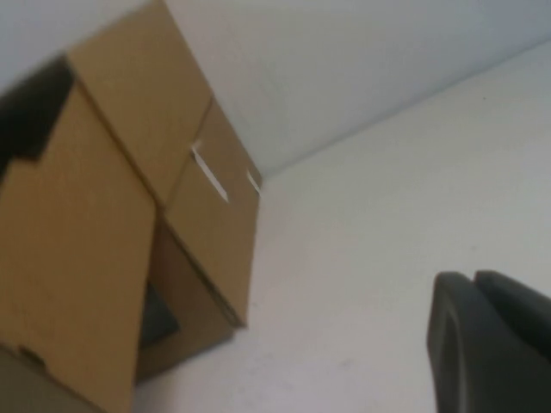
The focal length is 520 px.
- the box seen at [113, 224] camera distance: 392 mm
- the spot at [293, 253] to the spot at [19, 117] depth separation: 134 mm
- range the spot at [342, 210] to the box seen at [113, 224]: 298 mm
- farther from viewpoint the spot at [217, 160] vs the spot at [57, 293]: the spot at [217, 160]
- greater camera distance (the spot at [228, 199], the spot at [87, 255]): the spot at [228, 199]
